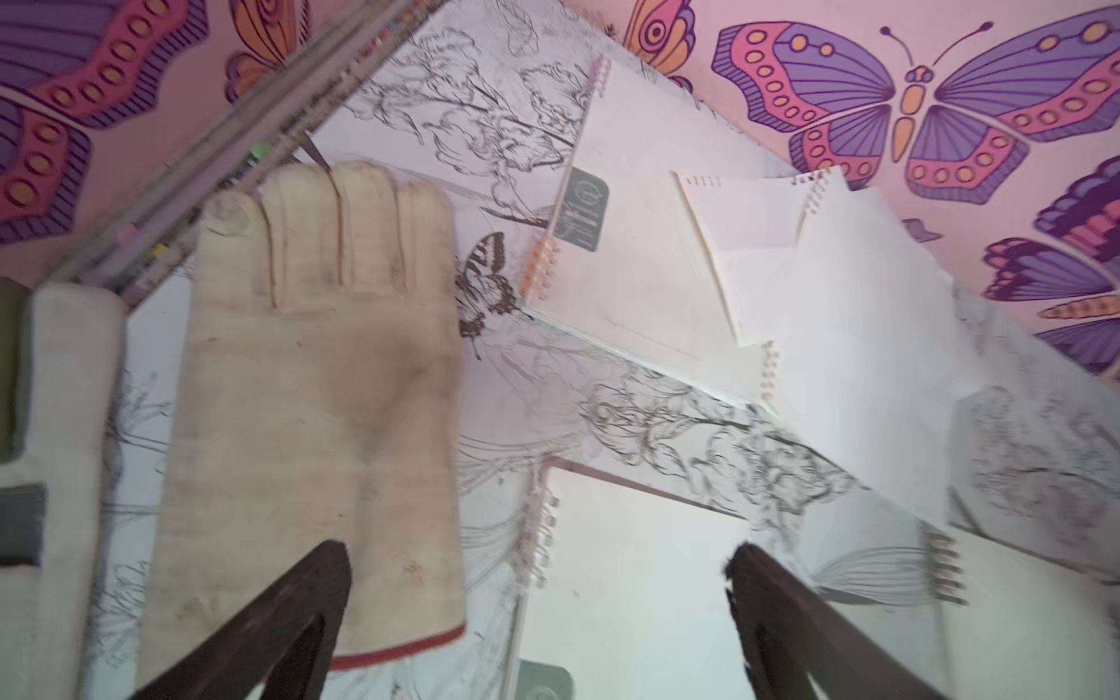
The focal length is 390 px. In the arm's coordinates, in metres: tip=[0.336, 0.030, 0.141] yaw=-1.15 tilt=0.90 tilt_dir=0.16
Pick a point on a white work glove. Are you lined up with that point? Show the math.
White work glove: at (316, 395)
Where the gripper would land if lowered straight down: (466, 538)
Gap right in the picture ≈ -0.081 m
Gap up in the picture ≈ 0.062 m
Picture right, in the arm's axes = (cos(yaw), sin(yaw)) = (cos(-1.15), sin(-1.15)) = (0.408, -0.913)
Picture up, in the arm's axes = (-sin(yaw), cos(yaw)) = (0.913, 0.408)
Move = gap right × picture right + gap up × picture up = -0.081 × (0.408, -0.913) + 0.062 × (0.913, 0.408) = (0.024, 0.099) m
Target = tip + move = (0.336, 0.030) + (0.024, 0.099) = (0.360, 0.129) m
Length of the move = √(0.024² + 0.099²) = 0.102 m
Lined up (within 0.02 m)? 0.102 ≥ 0.02, so no
